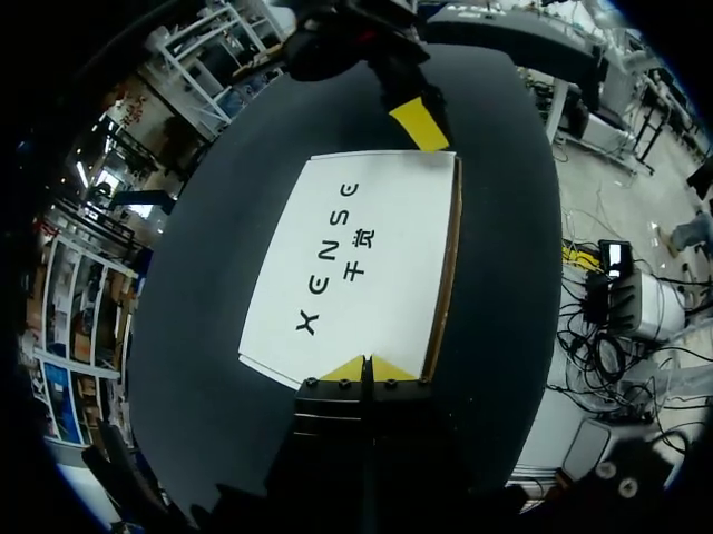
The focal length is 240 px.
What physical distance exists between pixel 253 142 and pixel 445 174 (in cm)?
39.0

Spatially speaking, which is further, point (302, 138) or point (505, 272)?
point (302, 138)

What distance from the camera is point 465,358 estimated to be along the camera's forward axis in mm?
156

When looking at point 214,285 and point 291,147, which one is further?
point 291,147

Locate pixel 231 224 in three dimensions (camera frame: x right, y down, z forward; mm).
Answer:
(-197, -75, 295)

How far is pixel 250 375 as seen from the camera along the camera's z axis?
0.21 metres

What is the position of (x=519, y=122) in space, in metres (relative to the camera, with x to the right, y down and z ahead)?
(0.195, -0.195, 0.204)

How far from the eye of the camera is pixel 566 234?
2.526 feet

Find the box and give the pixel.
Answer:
[357, 261]

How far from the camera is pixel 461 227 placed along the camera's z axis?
18.8 centimetres

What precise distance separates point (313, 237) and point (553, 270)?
198 mm

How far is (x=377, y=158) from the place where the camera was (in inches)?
7.41

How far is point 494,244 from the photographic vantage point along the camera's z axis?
0.17 m

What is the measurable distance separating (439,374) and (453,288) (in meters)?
0.07

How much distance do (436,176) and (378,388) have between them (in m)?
0.15

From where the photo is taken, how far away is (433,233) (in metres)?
0.15

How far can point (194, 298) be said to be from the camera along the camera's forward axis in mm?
277

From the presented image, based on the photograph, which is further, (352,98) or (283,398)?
(352,98)
